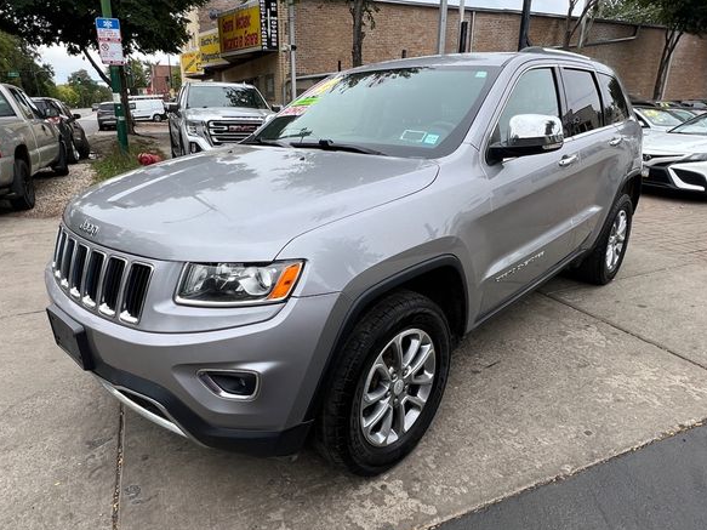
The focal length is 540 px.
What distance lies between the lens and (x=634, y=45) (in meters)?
25.0

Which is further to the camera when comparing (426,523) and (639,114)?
(639,114)

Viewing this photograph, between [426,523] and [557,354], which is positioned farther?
[557,354]

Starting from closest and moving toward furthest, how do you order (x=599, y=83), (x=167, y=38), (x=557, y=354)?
(x=557, y=354) → (x=599, y=83) → (x=167, y=38)

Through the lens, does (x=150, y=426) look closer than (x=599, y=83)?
Yes

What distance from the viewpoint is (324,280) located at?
1805 mm

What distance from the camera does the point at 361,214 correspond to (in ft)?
6.60

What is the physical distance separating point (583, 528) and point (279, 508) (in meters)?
1.20

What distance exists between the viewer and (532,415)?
9.15 ft

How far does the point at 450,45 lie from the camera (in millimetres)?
21839

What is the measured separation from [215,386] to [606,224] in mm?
3478

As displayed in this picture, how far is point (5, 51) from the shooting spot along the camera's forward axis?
39889 mm

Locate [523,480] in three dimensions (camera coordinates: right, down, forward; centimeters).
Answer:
(73, 94, 232)

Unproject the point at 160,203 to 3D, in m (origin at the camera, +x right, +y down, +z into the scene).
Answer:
(-0.78, -0.25, 2.15)

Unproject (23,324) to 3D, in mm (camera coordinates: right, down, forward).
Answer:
(-2397, 432, 3851)

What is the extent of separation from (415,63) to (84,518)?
300 cm

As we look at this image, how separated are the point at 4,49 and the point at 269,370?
157 ft

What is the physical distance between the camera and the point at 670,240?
20.3 ft

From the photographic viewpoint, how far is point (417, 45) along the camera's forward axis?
2071cm

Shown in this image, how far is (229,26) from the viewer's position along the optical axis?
2118cm

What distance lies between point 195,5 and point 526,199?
1655cm

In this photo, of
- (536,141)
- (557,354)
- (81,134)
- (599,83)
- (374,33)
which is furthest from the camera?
(374,33)

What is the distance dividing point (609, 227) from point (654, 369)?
135 centimetres
